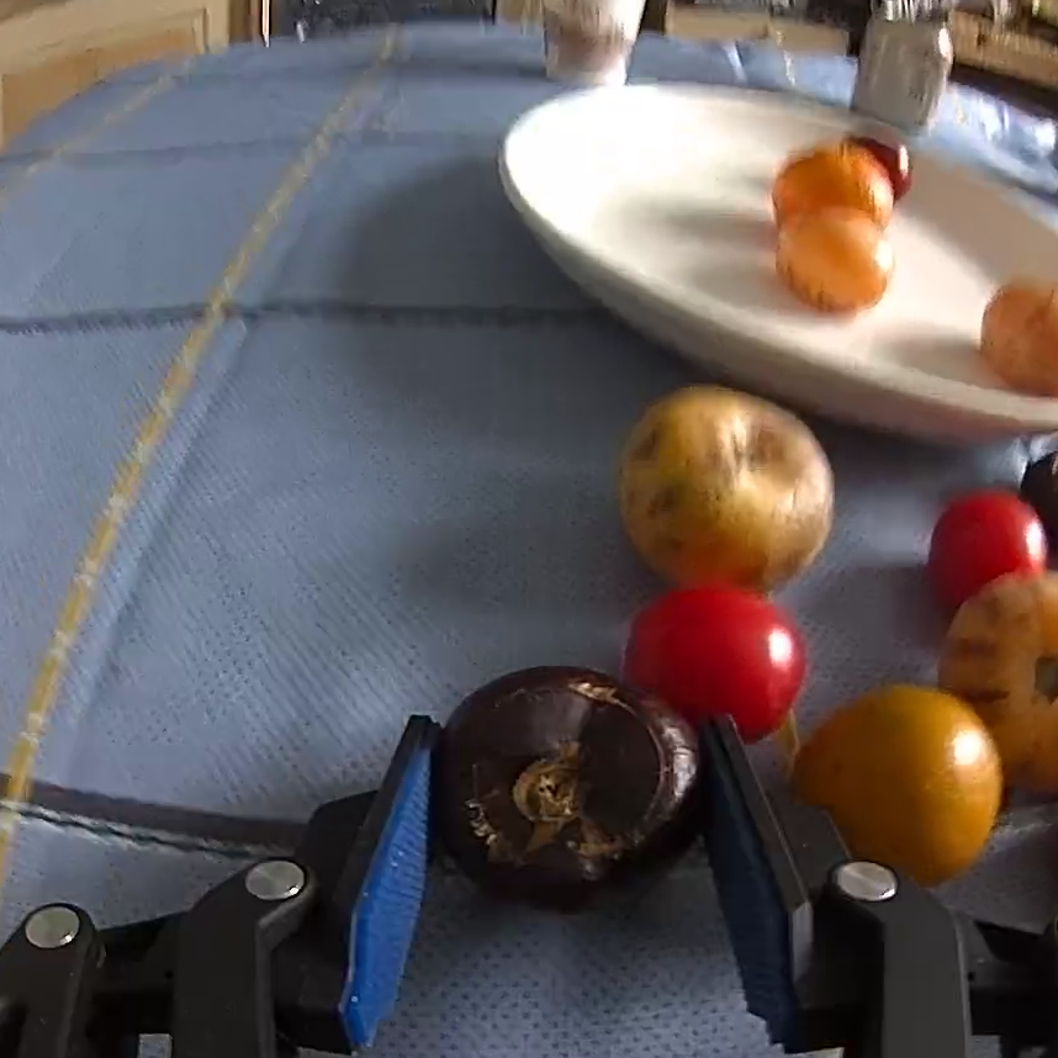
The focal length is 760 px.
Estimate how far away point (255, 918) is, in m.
0.07
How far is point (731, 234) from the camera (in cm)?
27.1
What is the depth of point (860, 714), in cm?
11.8
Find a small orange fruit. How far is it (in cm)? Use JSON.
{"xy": [835, 175], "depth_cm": 24.2}
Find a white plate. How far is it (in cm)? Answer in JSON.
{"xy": [643, 186], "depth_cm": 28.6}
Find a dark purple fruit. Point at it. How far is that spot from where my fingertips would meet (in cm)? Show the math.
Where the fingertips would meet: pixel (566, 749), depth ≈ 13.1 cm
Dark purple fruit: pixel (567, 776), depth ≈ 10.6 cm
Ahead = object depth - fingertip depth = 10.6 - 13.1 = -2.5 cm
Right of the fingertips ≈ 0.0 cm
Down from the fingertips ≈ -0.2 cm
Total distance = √(ahead² + right² + down²) = √((-2.5)² + 0.0² + (-0.2)²) = 2.5 cm
